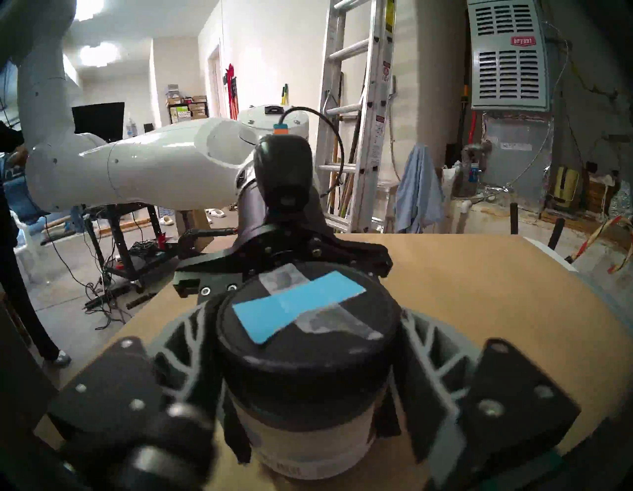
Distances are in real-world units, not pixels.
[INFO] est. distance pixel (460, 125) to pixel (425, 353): 1797 millimetres
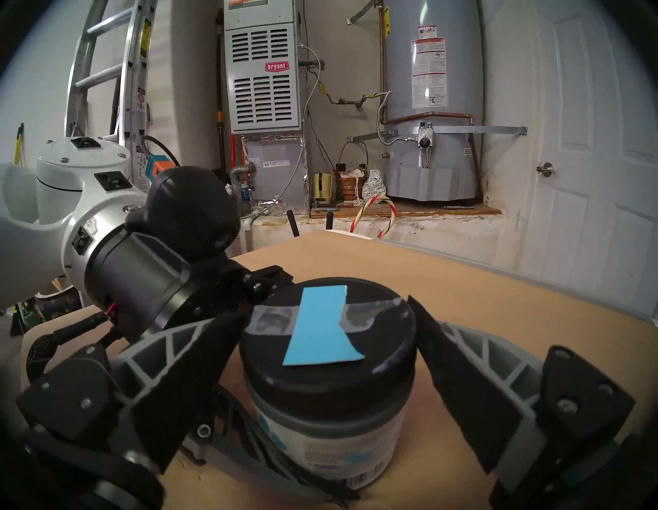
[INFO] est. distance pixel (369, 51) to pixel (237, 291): 2172 millimetres
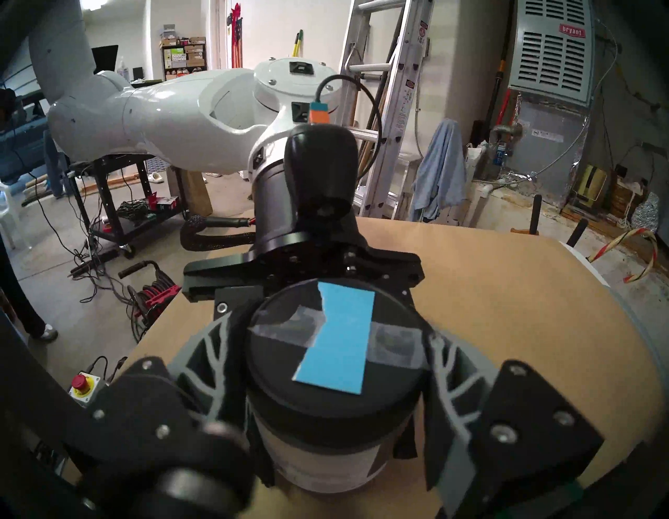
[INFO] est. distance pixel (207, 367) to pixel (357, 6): 1575 millimetres
